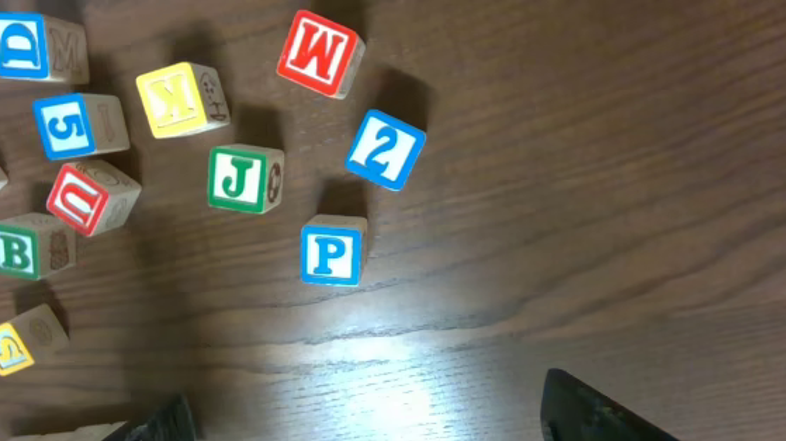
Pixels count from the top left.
> Distance, please: fingertips to the yellow block seen at 0,343.
Estimated at 11.2 in.
> The yellow-faced cube seen at 182,96, relative to the gripper: left side or right side?
That's left.
> Along the gripper's forward direction, how far do the fingertips have left to the yellow-faced cube seen at 182,96?
6.2 in or so.
> From the gripper's perspective, how far above or below its aim is the yellow-faced cube seen at 182,96?
1.9 in up in the tool frame.
